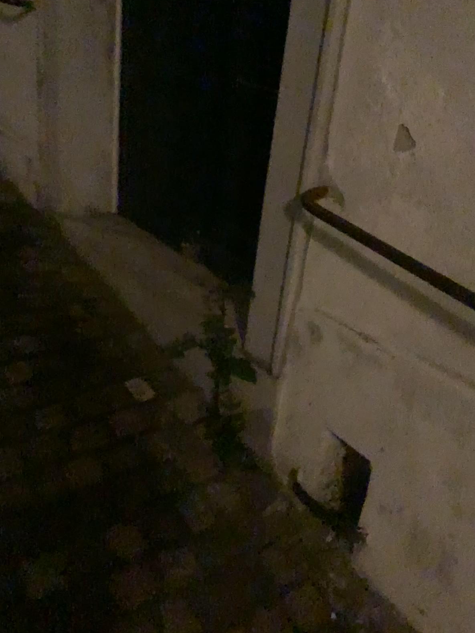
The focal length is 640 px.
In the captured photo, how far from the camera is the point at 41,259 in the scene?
2278 mm

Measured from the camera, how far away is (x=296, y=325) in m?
1.50

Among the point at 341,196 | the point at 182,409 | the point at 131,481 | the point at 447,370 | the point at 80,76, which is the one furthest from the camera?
the point at 80,76

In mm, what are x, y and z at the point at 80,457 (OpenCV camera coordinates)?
(-388, 348, 1601)

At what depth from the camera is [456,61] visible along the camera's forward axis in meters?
1.07

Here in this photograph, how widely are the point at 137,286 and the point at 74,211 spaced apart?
2.01 ft

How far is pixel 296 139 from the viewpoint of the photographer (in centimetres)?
135

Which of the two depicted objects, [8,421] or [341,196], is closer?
[341,196]

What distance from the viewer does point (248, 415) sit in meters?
1.67

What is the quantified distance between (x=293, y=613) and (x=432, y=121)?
1.03 m

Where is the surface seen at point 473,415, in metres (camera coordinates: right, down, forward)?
(0.43, 0.18, 1.20)

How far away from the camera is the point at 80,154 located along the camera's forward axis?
2356 millimetres

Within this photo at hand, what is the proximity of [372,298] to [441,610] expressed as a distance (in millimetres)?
640

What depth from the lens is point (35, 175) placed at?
8.05ft

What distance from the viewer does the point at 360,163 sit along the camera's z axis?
1.26 metres

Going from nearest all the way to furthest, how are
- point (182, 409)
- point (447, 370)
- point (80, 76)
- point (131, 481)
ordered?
point (447, 370)
point (131, 481)
point (182, 409)
point (80, 76)

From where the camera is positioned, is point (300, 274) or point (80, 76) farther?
point (80, 76)

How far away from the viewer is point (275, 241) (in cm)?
148

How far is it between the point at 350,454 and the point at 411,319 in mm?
367

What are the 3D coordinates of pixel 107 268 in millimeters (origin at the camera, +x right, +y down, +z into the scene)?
(-436, -161, 2139)

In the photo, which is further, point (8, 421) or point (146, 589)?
point (8, 421)

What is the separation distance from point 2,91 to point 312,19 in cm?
181

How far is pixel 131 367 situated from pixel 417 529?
3.05 ft
